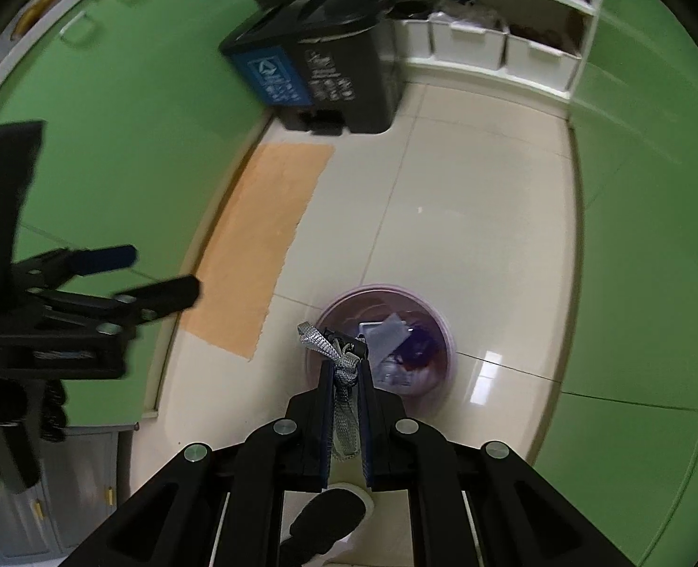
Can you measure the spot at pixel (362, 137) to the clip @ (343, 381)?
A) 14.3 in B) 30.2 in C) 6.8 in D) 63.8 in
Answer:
B) 30.2 in
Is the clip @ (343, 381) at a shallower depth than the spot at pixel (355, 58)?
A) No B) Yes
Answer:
B) Yes
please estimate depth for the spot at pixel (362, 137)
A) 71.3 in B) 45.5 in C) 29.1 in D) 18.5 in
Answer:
C) 29.1 in
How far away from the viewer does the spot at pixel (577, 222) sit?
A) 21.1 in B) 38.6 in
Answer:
A) 21.1 in
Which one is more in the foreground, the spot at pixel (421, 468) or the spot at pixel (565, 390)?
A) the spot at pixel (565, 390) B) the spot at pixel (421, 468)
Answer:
B) the spot at pixel (421, 468)
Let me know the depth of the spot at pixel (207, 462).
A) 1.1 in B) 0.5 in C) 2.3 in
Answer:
C) 2.3 in
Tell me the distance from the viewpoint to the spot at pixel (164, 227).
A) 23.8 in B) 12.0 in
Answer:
A) 23.8 in
